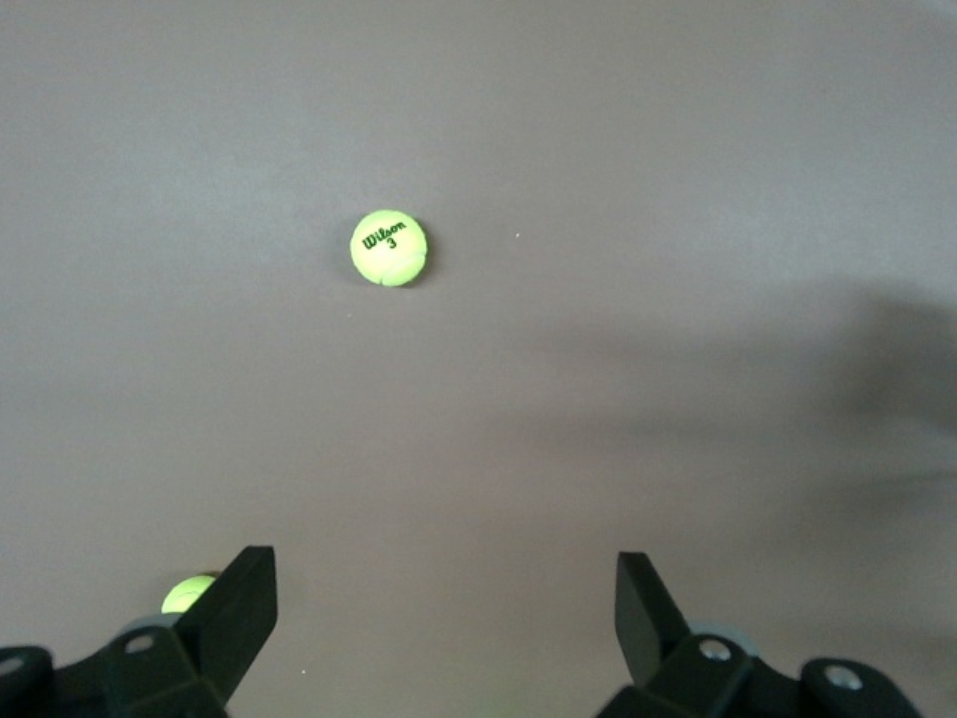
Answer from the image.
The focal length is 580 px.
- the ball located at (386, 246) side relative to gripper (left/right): left
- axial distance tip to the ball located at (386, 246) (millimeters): 355
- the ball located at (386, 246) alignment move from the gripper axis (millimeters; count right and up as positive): -75, 136
